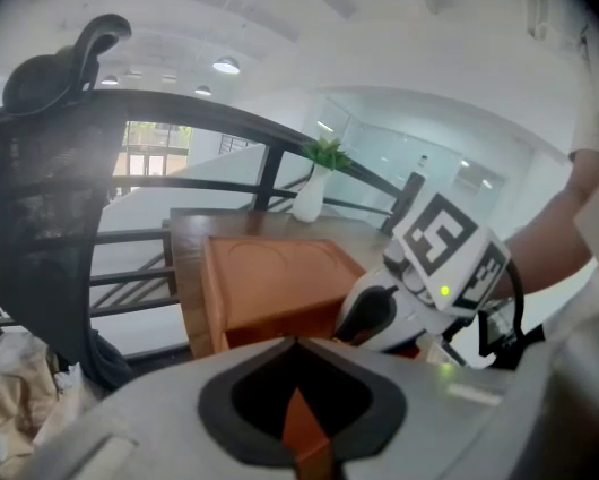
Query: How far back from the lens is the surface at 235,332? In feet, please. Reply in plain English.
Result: Maybe 0.4 feet.
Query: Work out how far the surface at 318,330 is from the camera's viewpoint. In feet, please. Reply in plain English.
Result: The surface at 318,330 sits about 0.7 feet away.
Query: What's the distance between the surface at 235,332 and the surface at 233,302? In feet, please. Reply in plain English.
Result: Around 0.1 feet.
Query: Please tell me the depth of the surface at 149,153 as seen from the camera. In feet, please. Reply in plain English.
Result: It's roughly 16.6 feet from the lens.
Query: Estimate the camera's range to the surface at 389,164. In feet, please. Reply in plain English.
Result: The surface at 389,164 sits about 12.1 feet away.
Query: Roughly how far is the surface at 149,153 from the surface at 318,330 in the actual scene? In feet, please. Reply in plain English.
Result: It's about 27.9 feet.
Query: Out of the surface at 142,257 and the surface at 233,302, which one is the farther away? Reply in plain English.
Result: The surface at 142,257 sits farther back.
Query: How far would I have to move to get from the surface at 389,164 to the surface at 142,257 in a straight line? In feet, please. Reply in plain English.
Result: Roughly 16.3 feet.
